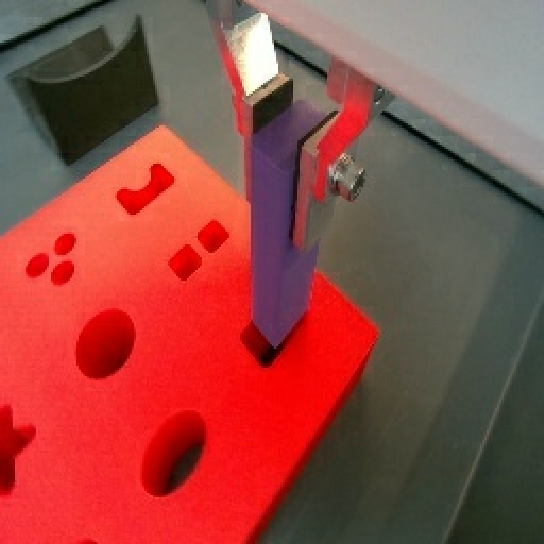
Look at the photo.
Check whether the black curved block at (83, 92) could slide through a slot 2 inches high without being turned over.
no
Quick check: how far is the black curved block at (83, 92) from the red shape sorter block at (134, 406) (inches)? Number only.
10.3
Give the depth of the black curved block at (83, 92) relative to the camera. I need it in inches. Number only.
12.9
